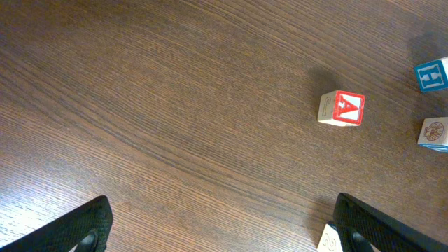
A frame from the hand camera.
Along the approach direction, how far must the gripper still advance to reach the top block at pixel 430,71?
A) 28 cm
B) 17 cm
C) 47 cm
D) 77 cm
B
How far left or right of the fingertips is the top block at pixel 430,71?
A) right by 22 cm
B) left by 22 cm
A
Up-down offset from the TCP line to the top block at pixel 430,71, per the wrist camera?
up by 2 cm
